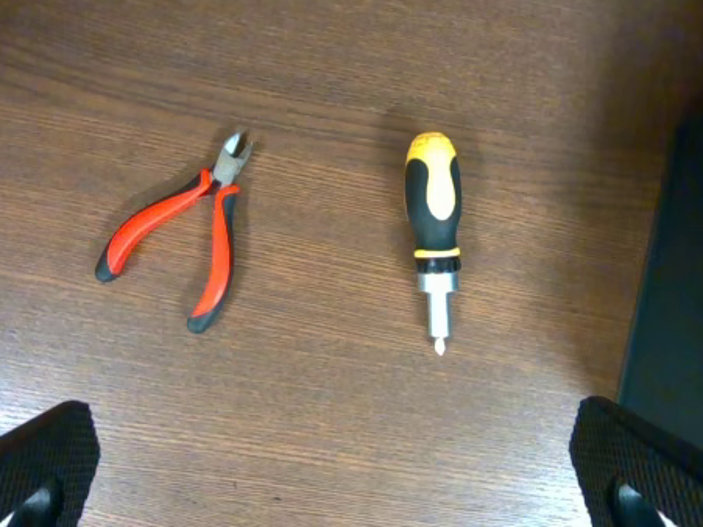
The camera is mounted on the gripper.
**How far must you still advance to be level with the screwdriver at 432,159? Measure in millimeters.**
185 millimeters

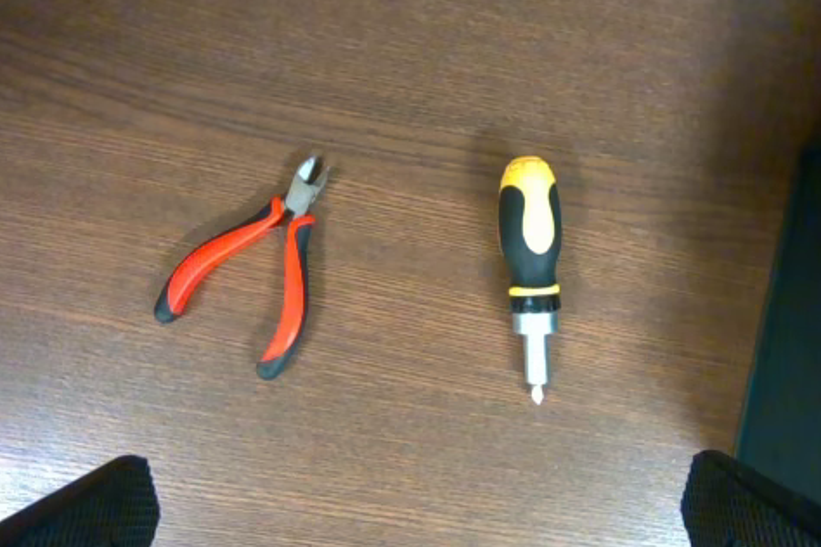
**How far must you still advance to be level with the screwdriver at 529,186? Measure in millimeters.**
185 millimeters

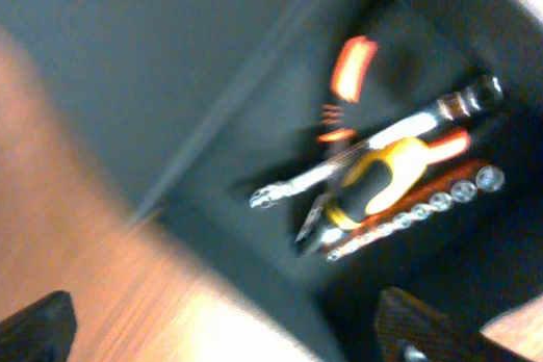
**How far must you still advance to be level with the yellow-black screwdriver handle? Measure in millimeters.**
114 millimeters

